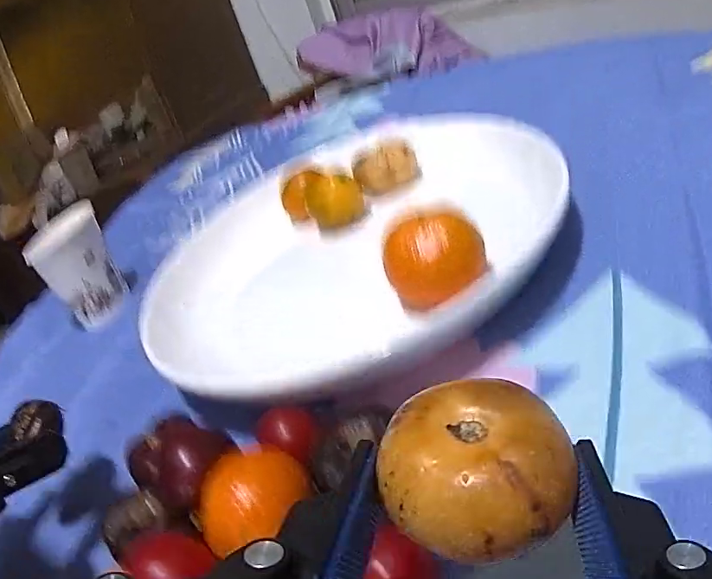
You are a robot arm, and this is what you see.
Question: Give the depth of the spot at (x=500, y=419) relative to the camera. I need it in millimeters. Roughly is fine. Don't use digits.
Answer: one hundred one millimetres

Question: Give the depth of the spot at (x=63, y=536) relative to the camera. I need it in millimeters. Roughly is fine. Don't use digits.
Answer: two hundred thirty-four millimetres

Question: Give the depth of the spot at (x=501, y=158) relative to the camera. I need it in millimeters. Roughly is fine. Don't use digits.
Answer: three hundred seventeen millimetres

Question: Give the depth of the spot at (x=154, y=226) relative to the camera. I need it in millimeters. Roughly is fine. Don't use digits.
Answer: five hundred forty-six millimetres

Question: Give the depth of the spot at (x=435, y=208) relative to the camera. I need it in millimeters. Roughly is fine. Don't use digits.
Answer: two hundred thirty-six millimetres

